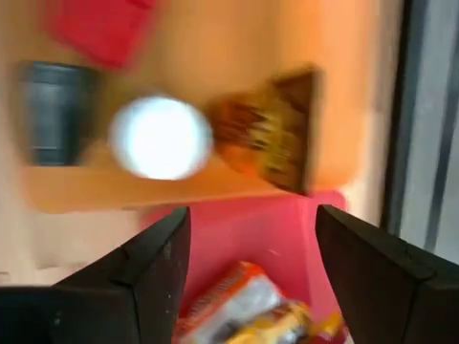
Which is positioned closer to the gripper's fingertips, the red container @ (98,28) or the brown packet?
the brown packet
Which is the farther of the white-lidded jar @ (161,137) and the dark jar @ (54,113) from the gripper's fingertips?
the dark jar
